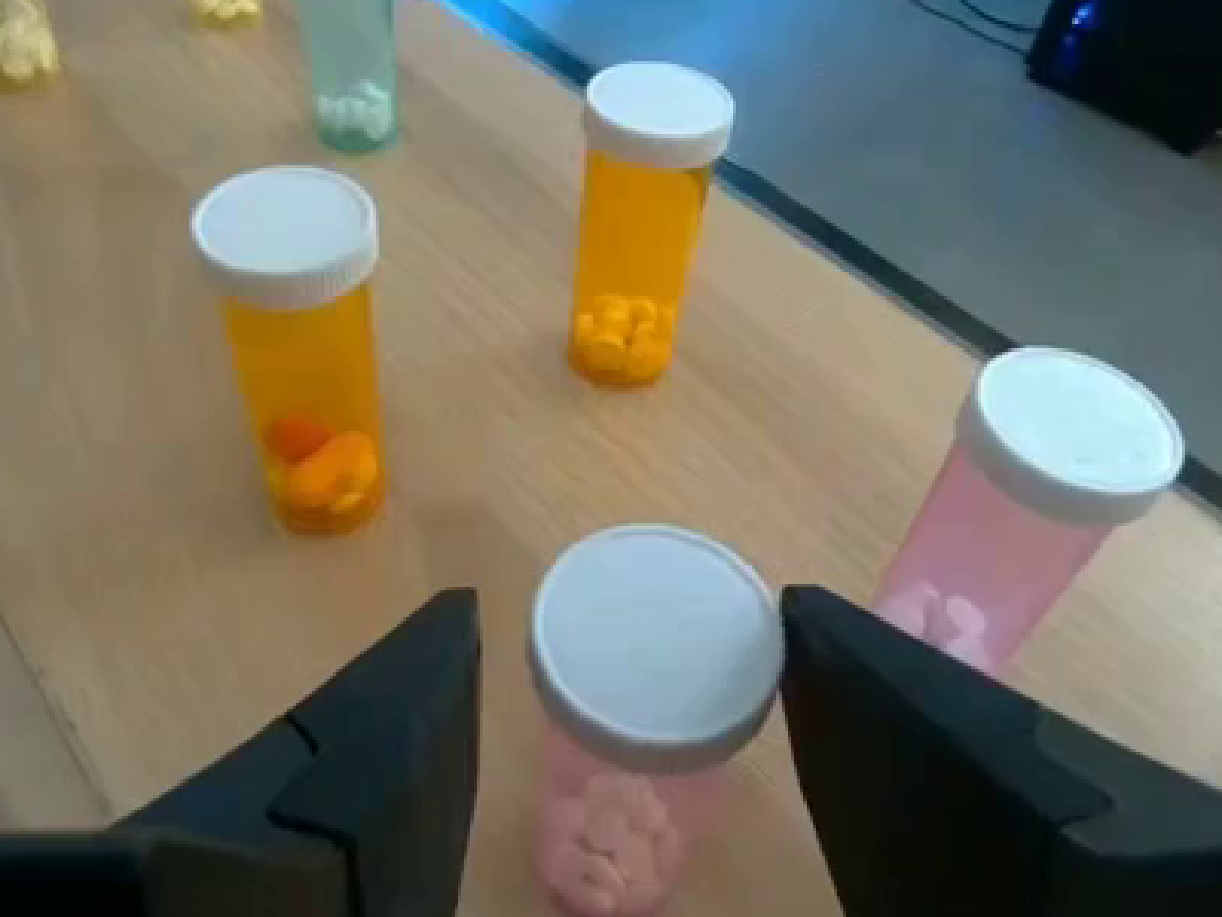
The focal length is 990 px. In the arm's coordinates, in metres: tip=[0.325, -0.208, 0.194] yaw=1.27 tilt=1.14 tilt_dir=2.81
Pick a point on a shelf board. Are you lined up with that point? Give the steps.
Shelf board: at (13, 518)
Where the gripper would land if it went straight down: (647, 624)
Gap right in the image ≈ -0.107 m
Gap up in the image ≈ 0.055 m
Image right, in the arm's axes = (cos(yaw), sin(yaw)) = (cos(1.27), sin(1.27)) = (0.296, 0.955)
Image up, in the arm's axes = (-sin(yaw), cos(yaw)) = (-0.955, 0.296)
Move = gap right × image right + gap up × image up = -0.107 × (0.296, 0.955) + 0.055 × (-0.955, 0.296) = (-0.084, -0.086) m
Target = tip + move = (0.325, -0.208) + (-0.084, -0.086) = (0.241, -0.294) m
Distance to move = √((-0.084)² + (-0.086)²) = 0.120 m
Lined up (within 0.02 m)? 0.120 ≥ 0.02, so no
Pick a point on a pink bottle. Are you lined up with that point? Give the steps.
Pink bottle: at (646, 777)
Where the gripper would land if it went straight down: (647, 624)
Gap right in the image ≈ -0.002 m
Gap up in the image ≈ -0.017 m
Image right, in the arm's axes = (cos(yaw), sin(yaw)) = (cos(1.27), sin(1.27)) = (0.296, 0.955)
Image up, in the arm's axes = (-sin(yaw), cos(yaw)) = (-0.955, 0.296)
Move = gap right × image right + gap up × image up = -0.002 × (0.296, 0.955) + (-0.017) × (-0.955, 0.296) = (0.016, -0.007) m
Target = tip + move = (0.325, -0.208) + (0.016, -0.007) = (0.341, -0.215) m
Distance to move = √(0.016² + (-0.007)²) = 0.017 m
Lined up (within 0.02 m)? 0.017 < 0.02, so yes
